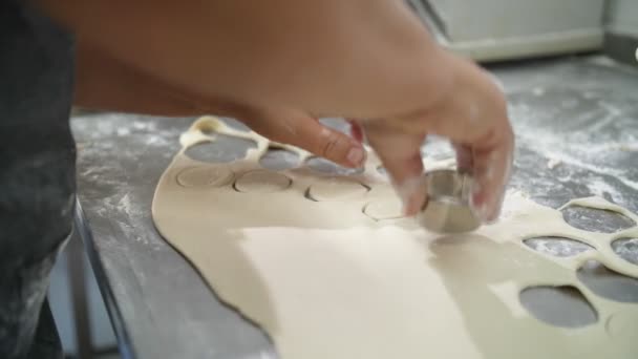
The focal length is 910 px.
How far is the circular dough cutter from where the picture was taken?
(1) 77.4 cm
(2) 39.1 cm
1
How far is point (616, 182) from where the picture was taken?
(1) 20.9 cm
(2) 34.3 cm
(3) 92.1 cm
(4) 56.2 cm
3
How far is point (158, 255) from where the picture was taken?
(1) 50.6 cm
(2) 76.7 cm
(3) 116.4 cm
2
How far is point (438, 63) from where the picture was taken?
(1) 63.2 cm
(2) 154.6 cm
(3) 98.9 cm
1
How far is point (384, 239) from where the picture was taken?
(1) 158.2 cm
(2) 79.3 cm
(3) 39.8 cm
(4) 19.9 cm
2
